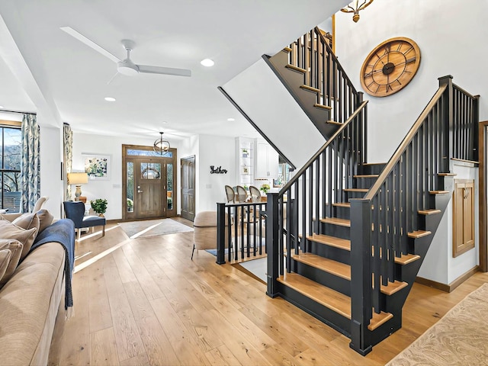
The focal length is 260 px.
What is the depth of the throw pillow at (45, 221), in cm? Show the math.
Edges: (40, 209), (40, 232)
True size ≈ 21.3 cm
Size in pixels = 232 − 209 = 23 px
Distance = focal length × true size ÷ size in pixels = 260 × 21.3 ÷ 23 = 240.8 cm
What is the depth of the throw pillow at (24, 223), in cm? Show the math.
Edges: (11, 222), (39, 225)
True size ≈ 21.6 cm
Size in pixels = √((39 − 11)² + (225 − 222)²) = 28 px
Distance = focal length × true size ÷ size in pixels = 260 × 21.6 ÷ 28 = 200.6 cm
